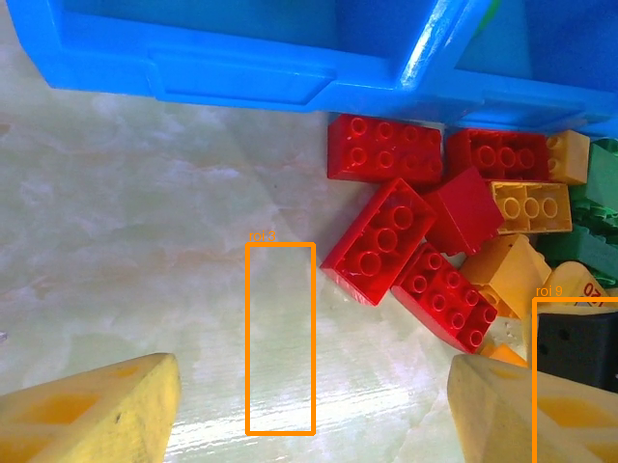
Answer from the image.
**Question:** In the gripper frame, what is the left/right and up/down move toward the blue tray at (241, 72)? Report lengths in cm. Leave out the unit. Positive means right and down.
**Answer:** -3.0, -5.4

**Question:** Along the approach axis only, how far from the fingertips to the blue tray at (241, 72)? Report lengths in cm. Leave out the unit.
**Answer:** 9.7

